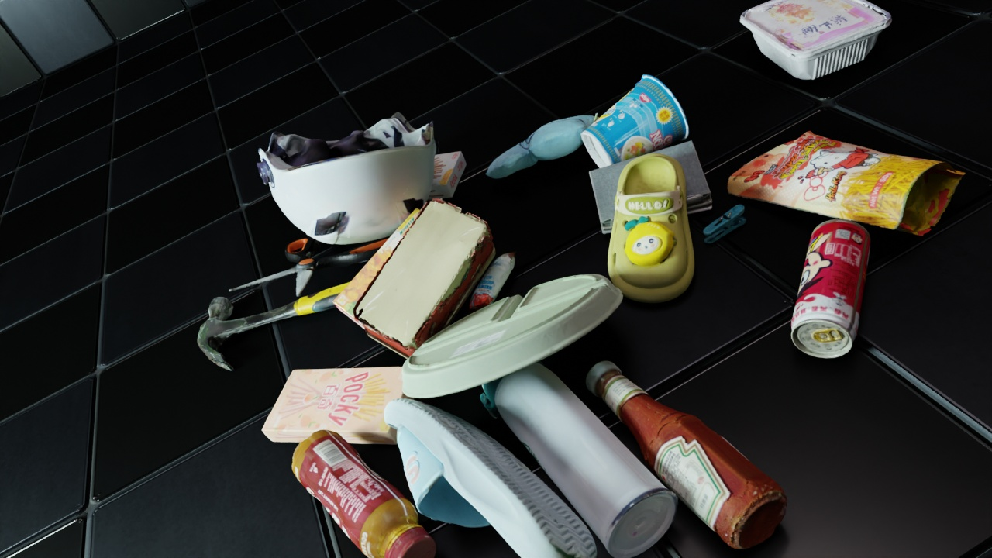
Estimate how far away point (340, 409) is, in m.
0.749
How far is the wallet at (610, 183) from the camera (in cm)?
85.2
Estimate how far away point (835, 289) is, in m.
0.627
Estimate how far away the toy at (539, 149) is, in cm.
97.5
